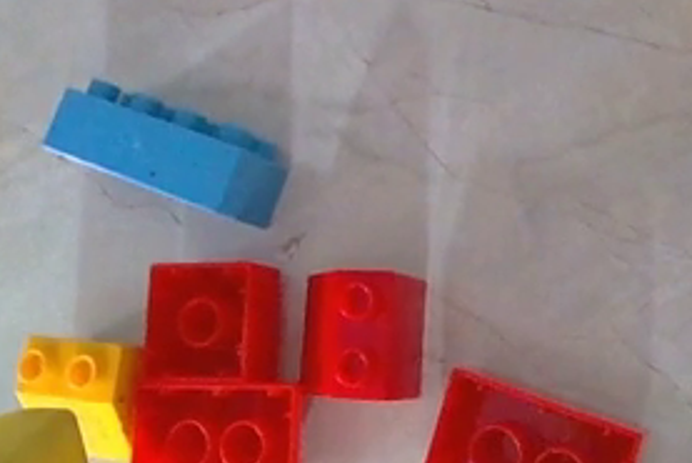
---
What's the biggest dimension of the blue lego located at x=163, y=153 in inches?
roughly 2.8 in
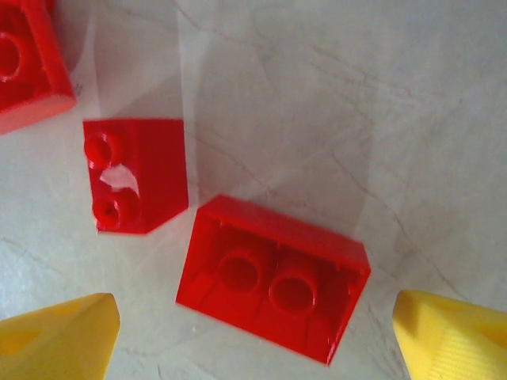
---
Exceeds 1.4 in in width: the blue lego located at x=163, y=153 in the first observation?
no
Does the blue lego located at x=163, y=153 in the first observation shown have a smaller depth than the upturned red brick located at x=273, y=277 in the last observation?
no
